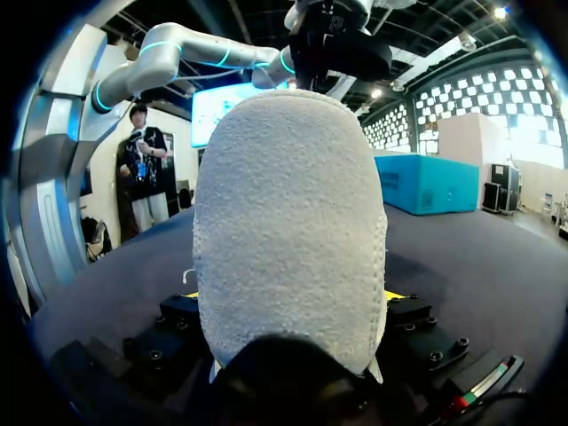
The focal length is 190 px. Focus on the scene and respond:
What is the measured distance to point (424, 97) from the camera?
367.5cm

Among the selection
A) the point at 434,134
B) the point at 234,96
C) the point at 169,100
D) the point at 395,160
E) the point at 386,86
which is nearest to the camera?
the point at 395,160

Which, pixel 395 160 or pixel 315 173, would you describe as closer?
pixel 315 173

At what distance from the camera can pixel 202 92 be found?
1.476m

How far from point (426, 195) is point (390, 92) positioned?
651.4cm

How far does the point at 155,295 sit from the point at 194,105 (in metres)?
2.109

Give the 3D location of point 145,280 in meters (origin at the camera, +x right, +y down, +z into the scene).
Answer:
(-0.180, 0.074, 0.160)

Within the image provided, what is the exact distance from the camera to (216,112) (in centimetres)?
156.0

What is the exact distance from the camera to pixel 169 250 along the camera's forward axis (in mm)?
243

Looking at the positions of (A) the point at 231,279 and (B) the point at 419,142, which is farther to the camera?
(B) the point at 419,142

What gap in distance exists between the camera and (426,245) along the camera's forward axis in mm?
226

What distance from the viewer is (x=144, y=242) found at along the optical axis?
0.268 meters

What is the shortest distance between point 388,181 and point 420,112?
5933 millimetres

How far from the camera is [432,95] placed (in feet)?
10.947

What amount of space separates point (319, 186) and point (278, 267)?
0.024m

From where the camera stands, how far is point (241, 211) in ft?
0.161

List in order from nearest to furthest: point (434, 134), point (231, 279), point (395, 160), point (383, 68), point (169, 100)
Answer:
point (231, 279), point (383, 68), point (395, 160), point (169, 100), point (434, 134)

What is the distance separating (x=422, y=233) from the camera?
0.268m

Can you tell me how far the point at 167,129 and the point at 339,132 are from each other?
4.066 meters

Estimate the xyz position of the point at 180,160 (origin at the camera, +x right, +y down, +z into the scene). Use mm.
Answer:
(-2301, -1154, 3082)

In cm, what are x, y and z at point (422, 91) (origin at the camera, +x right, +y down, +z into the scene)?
(377.8, -379.7, 368.1)

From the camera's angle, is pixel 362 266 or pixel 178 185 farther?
pixel 178 185

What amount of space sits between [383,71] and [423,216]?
0.333 m
